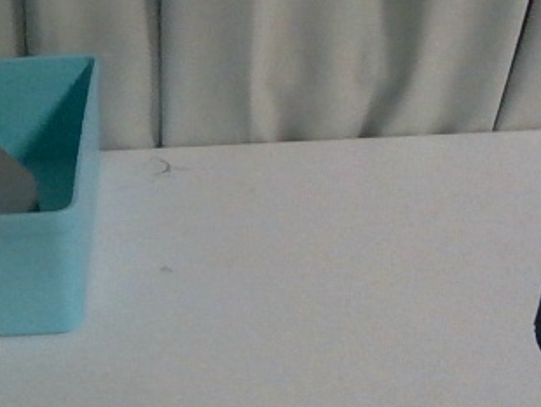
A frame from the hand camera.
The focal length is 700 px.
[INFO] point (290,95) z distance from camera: 64.8 centimeters.
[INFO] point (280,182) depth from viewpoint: 61.1 centimeters.
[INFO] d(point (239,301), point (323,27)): 25.7 centimeters.
